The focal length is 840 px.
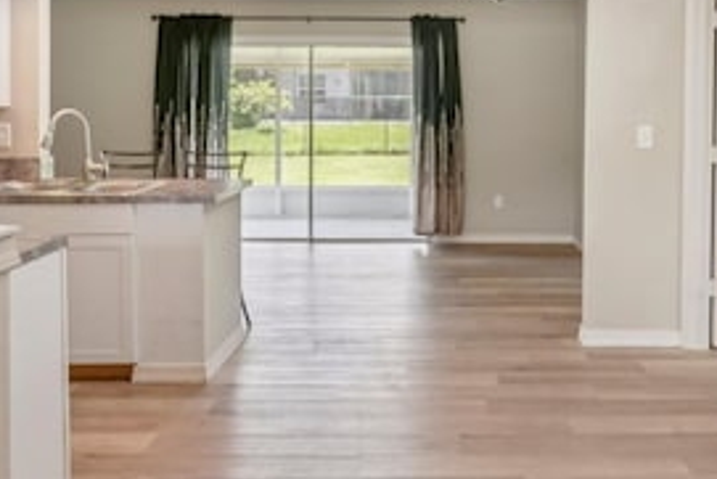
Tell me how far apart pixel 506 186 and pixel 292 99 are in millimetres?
2303

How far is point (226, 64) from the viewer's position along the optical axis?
26.6 feet

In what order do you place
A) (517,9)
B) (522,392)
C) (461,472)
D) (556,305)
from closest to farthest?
(461,472) → (522,392) → (556,305) → (517,9)

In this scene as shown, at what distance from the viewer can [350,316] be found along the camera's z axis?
5.57 meters

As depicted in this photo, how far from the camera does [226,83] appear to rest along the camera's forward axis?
26.7ft

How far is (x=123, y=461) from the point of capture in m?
3.48

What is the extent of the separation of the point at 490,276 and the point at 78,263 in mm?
3435

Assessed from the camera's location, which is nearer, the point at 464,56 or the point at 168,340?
the point at 168,340

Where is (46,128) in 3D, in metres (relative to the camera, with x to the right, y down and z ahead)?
(-1.74, -0.65, 4.93)

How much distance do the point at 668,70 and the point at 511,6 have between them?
11.6 feet

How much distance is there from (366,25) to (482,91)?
1308mm

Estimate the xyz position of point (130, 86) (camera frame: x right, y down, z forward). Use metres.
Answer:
(-2.17, -1.51, 8.27)

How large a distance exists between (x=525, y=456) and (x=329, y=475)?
759 mm

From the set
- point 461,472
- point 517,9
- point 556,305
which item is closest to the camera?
point 461,472

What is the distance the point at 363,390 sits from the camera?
13.7 ft

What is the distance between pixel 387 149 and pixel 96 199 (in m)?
4.43

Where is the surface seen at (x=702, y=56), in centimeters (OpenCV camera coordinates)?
(192, -101, 441)

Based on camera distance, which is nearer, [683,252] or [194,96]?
[683,252]

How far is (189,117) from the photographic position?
814 centimetres

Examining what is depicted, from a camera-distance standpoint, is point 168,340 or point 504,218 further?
point 504,218

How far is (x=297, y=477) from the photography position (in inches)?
128

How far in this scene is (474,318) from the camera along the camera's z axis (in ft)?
17.9

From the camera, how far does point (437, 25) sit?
25.7 feet
